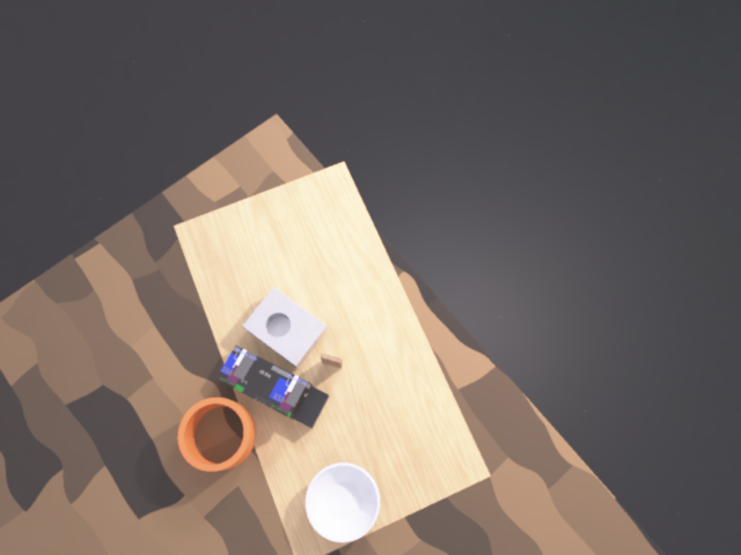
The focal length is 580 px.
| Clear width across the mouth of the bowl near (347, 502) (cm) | 8.9 |
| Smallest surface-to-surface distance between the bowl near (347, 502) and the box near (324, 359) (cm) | 12.6 |
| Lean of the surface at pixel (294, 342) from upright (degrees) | 90 |
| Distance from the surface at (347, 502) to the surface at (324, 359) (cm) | 19.1 |
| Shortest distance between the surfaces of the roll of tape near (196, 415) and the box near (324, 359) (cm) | 12.0 |
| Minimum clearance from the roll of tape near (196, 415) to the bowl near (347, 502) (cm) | 9.2 |
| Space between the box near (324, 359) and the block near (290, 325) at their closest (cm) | 2.0 |
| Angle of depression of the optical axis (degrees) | 73 |
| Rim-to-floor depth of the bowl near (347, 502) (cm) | 2.3 |
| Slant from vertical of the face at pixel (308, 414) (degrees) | 89 |
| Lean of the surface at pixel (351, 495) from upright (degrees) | 90 |
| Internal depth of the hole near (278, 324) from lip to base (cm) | 2.7 |
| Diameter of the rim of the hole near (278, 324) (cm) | 3.5 |
